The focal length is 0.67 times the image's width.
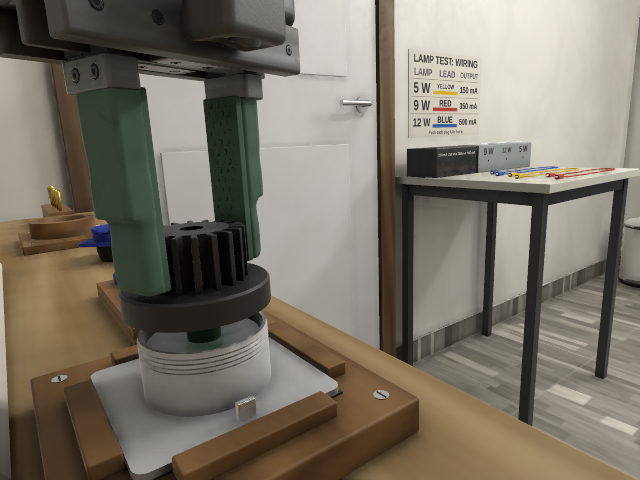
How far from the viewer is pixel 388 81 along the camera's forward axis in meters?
1.437

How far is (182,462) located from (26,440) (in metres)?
0.103

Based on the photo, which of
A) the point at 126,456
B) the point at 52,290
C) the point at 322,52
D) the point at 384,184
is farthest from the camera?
the point at 384,184

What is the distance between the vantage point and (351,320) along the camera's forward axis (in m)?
1.511

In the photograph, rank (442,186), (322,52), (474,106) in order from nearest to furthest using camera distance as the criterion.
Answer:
(322,52) < (442,186) < (474,106)

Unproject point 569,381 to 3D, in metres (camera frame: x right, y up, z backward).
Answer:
(0.910, -0.516, -1.595)

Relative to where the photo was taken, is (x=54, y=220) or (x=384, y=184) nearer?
(x=54, y=220)

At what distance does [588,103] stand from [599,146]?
11.59 inches

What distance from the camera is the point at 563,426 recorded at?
1353 mm

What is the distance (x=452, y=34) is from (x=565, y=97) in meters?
0.917

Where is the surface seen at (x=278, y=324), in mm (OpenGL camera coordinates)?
(-24, -49, -255)

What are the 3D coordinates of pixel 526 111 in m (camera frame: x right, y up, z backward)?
(0.941, 0.586, -1.994)

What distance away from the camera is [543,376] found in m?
1.635

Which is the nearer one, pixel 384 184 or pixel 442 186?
pixel 442 186

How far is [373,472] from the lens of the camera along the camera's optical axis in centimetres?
17.1

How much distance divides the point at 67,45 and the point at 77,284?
35.1 centimetres

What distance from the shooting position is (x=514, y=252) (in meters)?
2.117

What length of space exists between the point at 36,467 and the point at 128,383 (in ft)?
0.149

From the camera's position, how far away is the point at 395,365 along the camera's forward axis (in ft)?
0.823

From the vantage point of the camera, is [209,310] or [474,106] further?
[474,106]

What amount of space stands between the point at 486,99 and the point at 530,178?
67.2cm

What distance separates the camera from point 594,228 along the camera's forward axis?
260.9cm

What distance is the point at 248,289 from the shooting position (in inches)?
6.96
